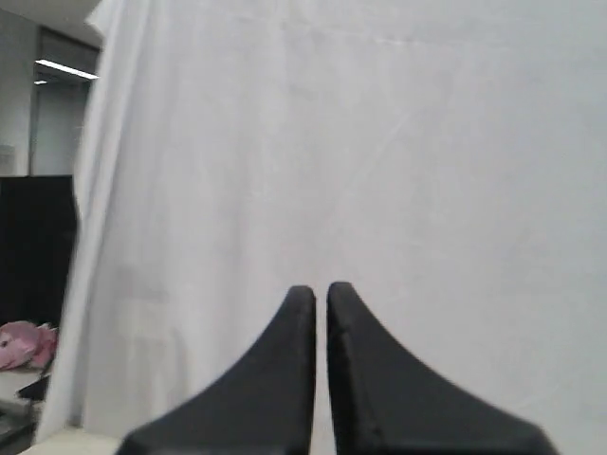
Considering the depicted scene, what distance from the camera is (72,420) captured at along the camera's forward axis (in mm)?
1022

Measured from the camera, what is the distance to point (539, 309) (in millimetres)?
723

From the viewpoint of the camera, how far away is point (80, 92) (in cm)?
478.4

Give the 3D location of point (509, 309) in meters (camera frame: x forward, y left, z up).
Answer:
(0.737, -0.324, -0.157)

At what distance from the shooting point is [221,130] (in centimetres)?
87.8

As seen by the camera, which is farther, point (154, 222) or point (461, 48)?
point (154, 222)

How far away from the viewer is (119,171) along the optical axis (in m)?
0.945

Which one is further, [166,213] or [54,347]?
[54,347]

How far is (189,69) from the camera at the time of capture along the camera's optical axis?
0.896 metres

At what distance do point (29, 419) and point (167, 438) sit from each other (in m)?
1.321

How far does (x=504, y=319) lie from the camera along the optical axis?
2.426ft

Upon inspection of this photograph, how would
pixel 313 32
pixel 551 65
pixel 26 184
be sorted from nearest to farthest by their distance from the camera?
pixel 551 65
pixel 313 32
pixel 26 184

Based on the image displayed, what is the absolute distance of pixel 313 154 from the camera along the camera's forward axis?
0.834 metres

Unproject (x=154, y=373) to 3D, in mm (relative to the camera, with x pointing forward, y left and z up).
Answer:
(937, 296, -326)

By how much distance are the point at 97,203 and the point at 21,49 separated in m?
4.312

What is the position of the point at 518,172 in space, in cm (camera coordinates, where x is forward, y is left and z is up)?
(72.8, -33.3, 5.8)

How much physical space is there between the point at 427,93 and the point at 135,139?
0.559 meters

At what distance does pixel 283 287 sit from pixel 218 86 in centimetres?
39.3

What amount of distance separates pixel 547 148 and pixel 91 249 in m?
0.853

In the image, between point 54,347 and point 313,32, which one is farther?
point 54,347

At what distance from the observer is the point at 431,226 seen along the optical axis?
774mm

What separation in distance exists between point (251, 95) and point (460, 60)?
36.4 centimetres

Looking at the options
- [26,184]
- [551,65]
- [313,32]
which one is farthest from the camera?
[26,184]
